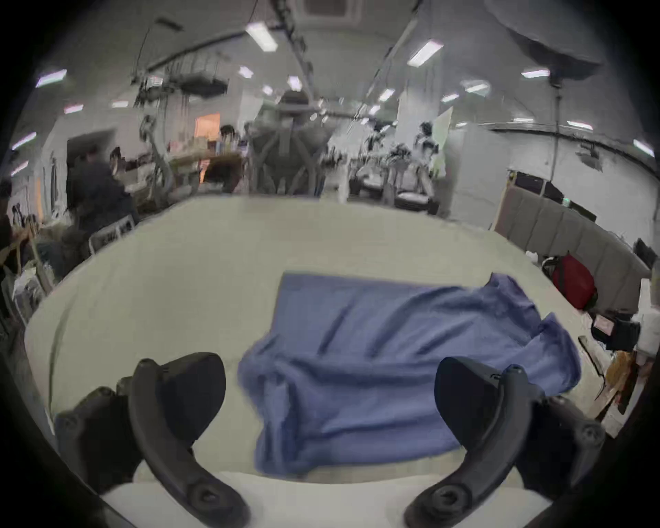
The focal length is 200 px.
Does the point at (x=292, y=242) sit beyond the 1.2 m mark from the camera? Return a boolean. false
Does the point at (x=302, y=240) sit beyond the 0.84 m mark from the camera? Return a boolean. false
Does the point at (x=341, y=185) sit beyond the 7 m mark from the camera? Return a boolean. false
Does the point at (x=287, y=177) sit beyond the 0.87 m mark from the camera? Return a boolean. true
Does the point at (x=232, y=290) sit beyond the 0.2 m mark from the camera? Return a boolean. true
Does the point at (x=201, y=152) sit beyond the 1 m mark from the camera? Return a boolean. true
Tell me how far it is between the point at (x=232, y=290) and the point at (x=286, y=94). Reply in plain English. Taking depth into account, the point at (x=232, y=290) and the point at (x=286, y=94) are 1.128 m apart.
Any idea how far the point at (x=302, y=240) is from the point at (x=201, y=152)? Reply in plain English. The point at (x=302, y=240) and the point at (x=201, y=152) sit about 2.026 m from each other.
